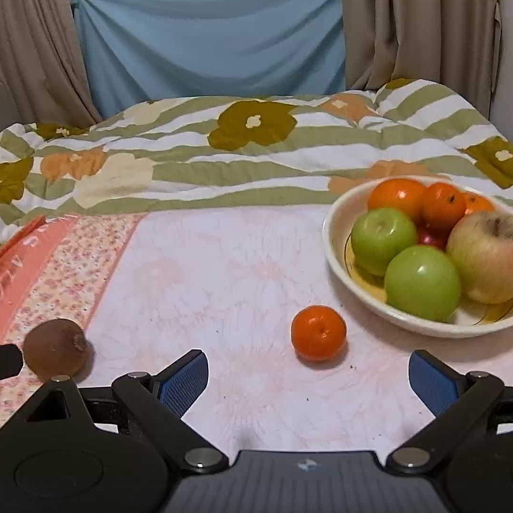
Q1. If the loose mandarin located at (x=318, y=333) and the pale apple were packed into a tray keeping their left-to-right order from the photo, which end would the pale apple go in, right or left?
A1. Right.

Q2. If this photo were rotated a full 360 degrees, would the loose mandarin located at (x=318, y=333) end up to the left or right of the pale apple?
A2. Left.

